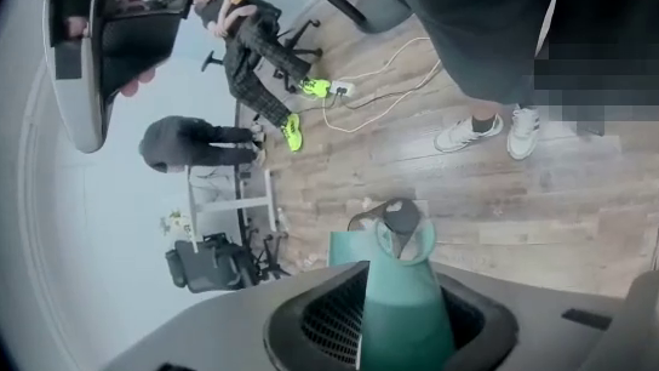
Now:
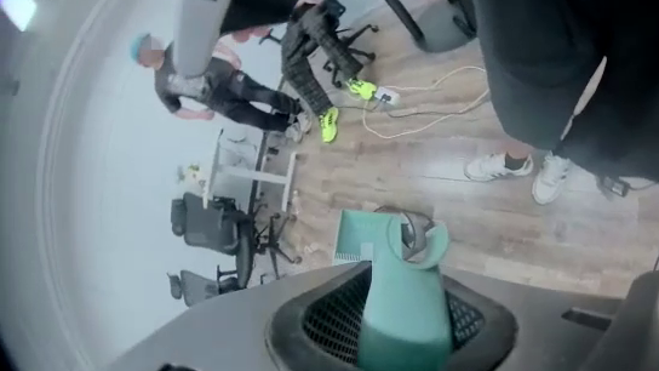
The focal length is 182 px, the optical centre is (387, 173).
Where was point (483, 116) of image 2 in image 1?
[442, 86]
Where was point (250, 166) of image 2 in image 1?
[228, 197]
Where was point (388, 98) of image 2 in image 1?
[343, 91]
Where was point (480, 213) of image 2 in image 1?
[461, 183]
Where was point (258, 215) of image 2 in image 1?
[252, 241]
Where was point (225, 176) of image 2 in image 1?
[207, 214]
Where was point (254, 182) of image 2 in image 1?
[239, 211]
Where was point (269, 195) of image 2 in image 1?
[256, 220]
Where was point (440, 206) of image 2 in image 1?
[420, 186]
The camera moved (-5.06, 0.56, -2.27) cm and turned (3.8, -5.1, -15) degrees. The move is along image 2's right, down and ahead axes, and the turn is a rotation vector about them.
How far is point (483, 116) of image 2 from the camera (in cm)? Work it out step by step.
Match in image 1: (442, 86)
Lens distortion: too large to triangulate
Estimated depth ~ 79.6 cm
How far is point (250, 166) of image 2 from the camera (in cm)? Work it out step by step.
Match in image 1: (228, 197)
Lens distortion: too large to triangulate
Estimated depth ~ 225.7 cm
